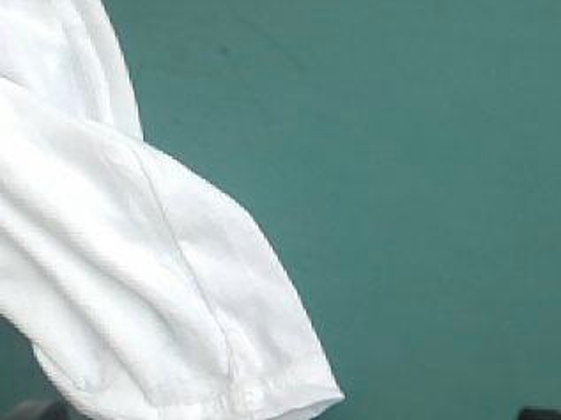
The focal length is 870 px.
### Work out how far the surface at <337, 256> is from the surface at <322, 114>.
~0.060 m

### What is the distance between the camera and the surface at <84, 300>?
~0.334 m

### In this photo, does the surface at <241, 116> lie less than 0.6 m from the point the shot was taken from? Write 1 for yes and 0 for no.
1

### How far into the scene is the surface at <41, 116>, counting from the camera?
~0.346 m

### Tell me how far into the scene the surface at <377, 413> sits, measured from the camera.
~0.342 m

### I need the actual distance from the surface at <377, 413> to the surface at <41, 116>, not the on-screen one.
~0.177 m

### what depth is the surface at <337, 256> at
~0.354 m

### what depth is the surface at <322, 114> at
~0.366 m

